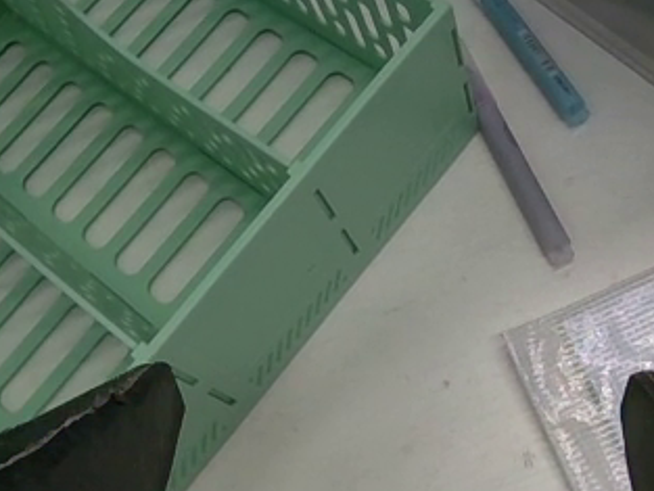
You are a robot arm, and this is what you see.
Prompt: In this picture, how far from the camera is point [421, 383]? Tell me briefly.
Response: I'd estimate 13.2 inches.

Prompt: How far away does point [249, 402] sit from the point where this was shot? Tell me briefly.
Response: Maybe 13.6 inches.

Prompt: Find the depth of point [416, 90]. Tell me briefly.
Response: The camera is 12.2 inches from point [416, 90].

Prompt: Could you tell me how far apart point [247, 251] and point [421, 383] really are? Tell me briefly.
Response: Close to 3.9 inches.

